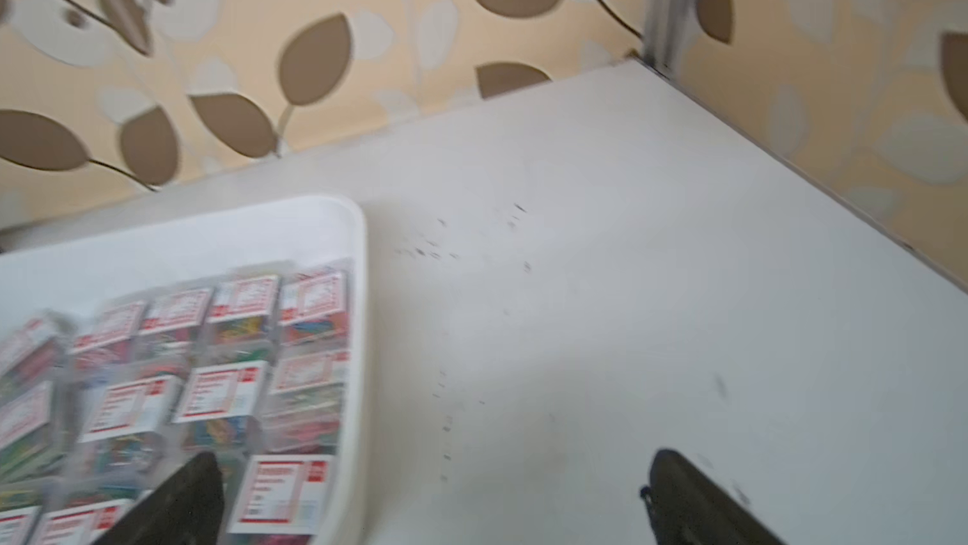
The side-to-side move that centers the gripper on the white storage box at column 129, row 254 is 24.6 cm left.
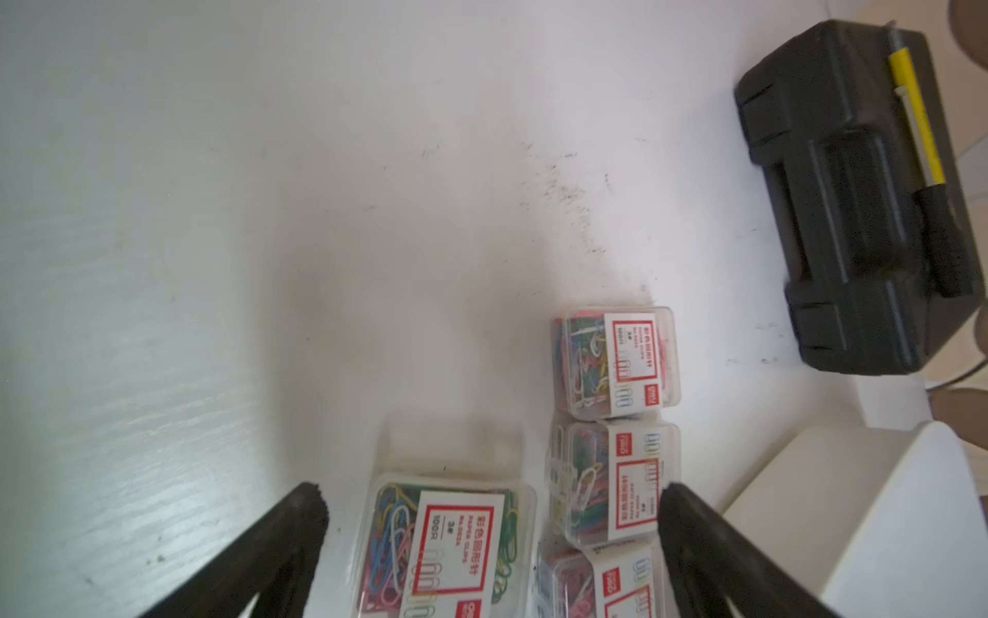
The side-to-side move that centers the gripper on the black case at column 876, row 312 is 26.2 cm right.
